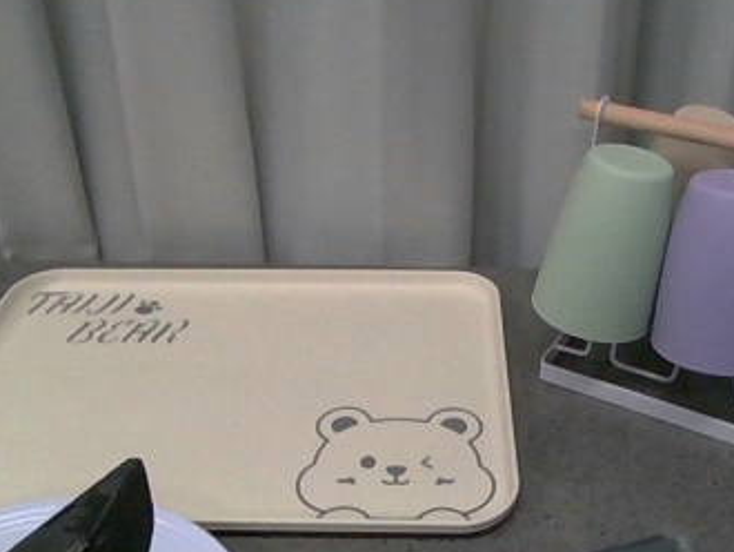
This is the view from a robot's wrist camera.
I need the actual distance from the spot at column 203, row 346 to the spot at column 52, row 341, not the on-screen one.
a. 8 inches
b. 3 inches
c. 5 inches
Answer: c
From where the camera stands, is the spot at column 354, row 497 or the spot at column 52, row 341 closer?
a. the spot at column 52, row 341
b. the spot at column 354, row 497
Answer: b
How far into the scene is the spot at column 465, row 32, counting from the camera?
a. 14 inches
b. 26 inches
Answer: b
